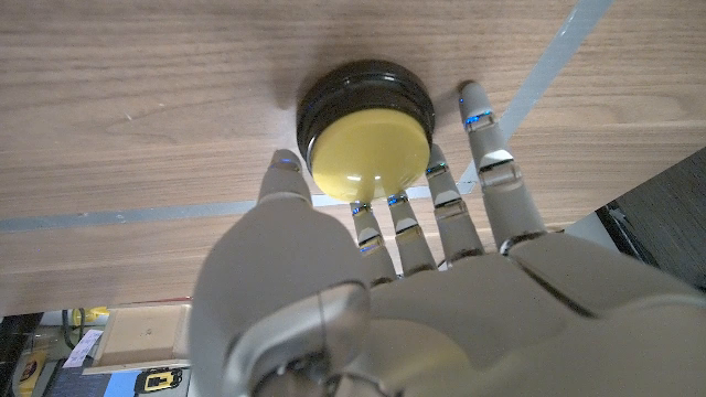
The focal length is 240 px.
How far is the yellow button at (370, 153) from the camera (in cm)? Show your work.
Real size ≈ 6.1 cm
Edges: (311, 170), (426, 139)
Apparent size = √((426 − 311)² + (170 − 139)²) = 119 px
Distance from the camera = focal length × real size ÷ apparent size = 240 × 6.1 ÷ 119 = 12.3 cm
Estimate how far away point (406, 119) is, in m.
0.115
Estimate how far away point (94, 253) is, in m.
0.262
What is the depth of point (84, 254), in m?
0.262
